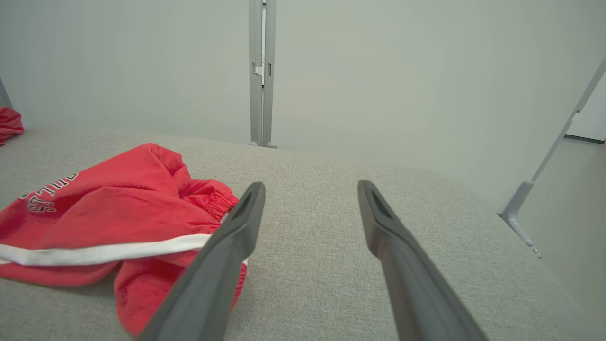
The z-distance from the camera to the spot at pixel (164,251) is seventeen centimetres.
From the camera's viewpoint, the closer of the spot at pixel (191,211) and the spot at pixel (354,291) is the spot at pixel (191,211).
Between the spot at pixel (77,230) and the spot at pixel (377,37), the one more in the foreground is the spot at pixel (77,230).
The photo places the spot at pixel (218,115) at a depth of eighty-one centimetres.
The spot at pixel (314,291) sits twenty-two centimetres from the camera.
The spot at pixel (164,251) and the spot at pixel (77,230) are nine centimetres apart.
